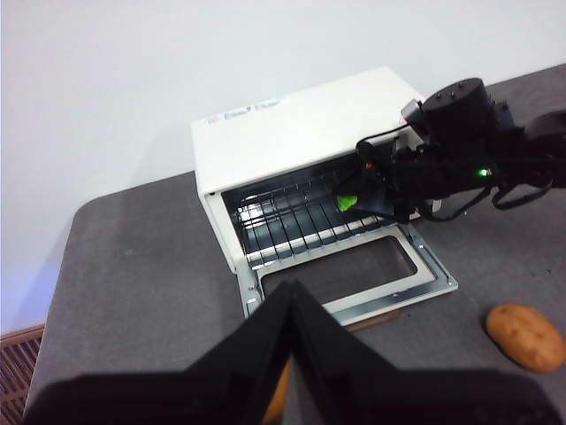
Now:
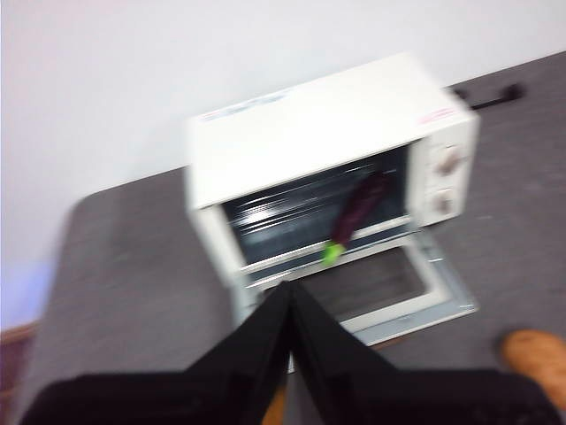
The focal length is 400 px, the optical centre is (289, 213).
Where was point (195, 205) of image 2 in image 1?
[201, 191]
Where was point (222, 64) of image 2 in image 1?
[222, 75]
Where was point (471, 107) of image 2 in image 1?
hidden
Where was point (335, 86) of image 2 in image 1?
[327, 91]
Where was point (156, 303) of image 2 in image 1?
[161, 293]
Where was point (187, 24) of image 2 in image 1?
[191, 38]
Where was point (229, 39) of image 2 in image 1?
[229, 52]
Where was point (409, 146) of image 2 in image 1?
[394, 141]
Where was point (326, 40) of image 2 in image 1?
[318, 54]
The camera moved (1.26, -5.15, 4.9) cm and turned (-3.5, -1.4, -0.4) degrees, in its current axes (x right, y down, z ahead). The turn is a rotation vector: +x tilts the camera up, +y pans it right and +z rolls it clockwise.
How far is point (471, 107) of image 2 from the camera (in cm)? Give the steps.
In image 1: hidden, so can't triangulate
Depth by eye ≈ 83.5 cm
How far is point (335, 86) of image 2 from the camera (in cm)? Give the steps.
In image 1: (327, 91)
Lens distortion: small
With the camera's turn undone = (327, 91) rotated by (3.5, 1.4, 0.4) degrees = (339, 64)
Shift in y = 64 − 86 = -22 px
Pixels from centre = 64 − 213 = -149 px
Depth = (focal length × move down − pixels from centre × move ahead) ÷ shift = (400 × (-5.15) − (-149) × 4.9) ÷ (-22) = (-2060 − (-730.1)) ÷ (-22) = -1329.9 ÷ (-22) = 60.5 cm
